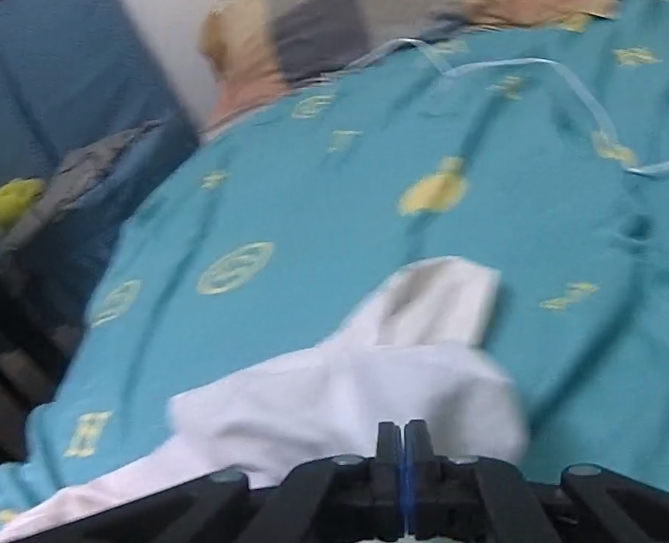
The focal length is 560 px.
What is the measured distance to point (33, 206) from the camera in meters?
1.093

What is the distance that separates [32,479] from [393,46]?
756 mm

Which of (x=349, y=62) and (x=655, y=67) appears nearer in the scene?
(x=655, y=67)

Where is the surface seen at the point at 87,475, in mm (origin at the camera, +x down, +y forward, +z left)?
(157, 392, 200)

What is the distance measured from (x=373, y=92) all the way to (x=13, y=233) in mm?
831

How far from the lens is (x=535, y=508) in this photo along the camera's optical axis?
7.2cm

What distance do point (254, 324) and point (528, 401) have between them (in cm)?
23.8

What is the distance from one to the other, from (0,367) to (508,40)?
1.513 meters

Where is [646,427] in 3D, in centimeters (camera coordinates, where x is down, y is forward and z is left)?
(7.6, 23.5, -15.1)

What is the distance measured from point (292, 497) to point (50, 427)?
48.6 centimetres

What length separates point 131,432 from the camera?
40.4cm

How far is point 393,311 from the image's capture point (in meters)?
0.337

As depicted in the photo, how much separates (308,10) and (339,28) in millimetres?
78

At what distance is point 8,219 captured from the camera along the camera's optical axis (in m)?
1.121

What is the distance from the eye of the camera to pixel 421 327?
322 mm

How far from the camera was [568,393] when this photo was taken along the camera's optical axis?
0.875ft

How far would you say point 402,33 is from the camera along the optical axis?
83.1 cm

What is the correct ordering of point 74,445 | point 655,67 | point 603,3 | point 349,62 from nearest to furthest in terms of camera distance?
point 74,445 < point 655,67 < point 603,3 < point 349,62

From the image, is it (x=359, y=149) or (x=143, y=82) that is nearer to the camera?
(x=359, y=149)

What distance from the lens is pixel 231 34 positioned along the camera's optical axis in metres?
1.017

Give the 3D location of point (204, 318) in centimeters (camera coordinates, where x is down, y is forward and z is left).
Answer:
(4.0, 48.5, 11.5)

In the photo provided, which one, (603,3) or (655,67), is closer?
(655,67)

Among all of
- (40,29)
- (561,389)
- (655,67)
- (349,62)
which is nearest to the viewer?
(561,389)
